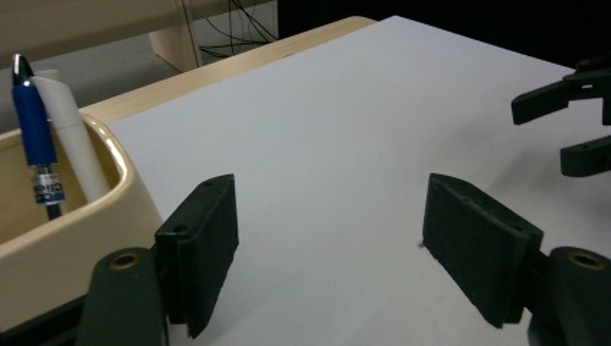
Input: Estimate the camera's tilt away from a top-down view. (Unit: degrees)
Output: 46°
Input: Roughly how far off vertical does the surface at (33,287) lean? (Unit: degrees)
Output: 7°
